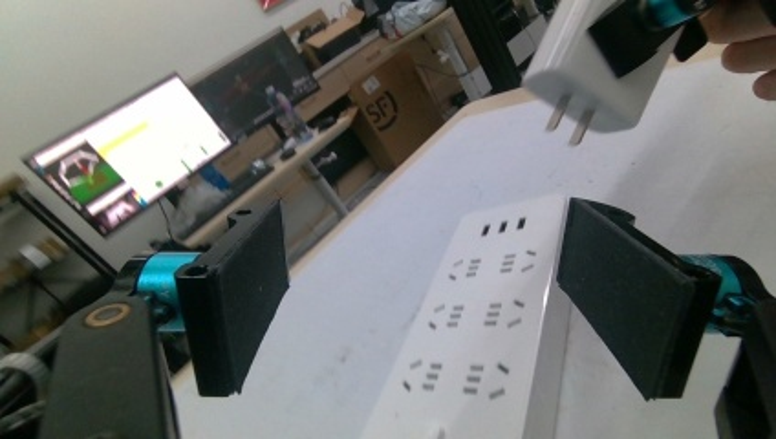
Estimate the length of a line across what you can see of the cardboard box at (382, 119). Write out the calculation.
True size ≈ 55.7 cm
Opposite edges: (359, 135), (425, 91)
Size in the image = √((425 - 359)² + (135 - 91)²) = 79 px
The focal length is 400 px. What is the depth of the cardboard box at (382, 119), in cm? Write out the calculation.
Depth = focal length × true size / size in the image = 400 × 55.7 / 79 = 282.0 cm
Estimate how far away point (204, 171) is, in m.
1.780
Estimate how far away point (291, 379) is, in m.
0.332
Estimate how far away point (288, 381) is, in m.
0.333
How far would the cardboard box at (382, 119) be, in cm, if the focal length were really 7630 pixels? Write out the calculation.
Depth = focal length × true size / size in the image = 7630 × 55.7 / 79 = 5379.6 cm
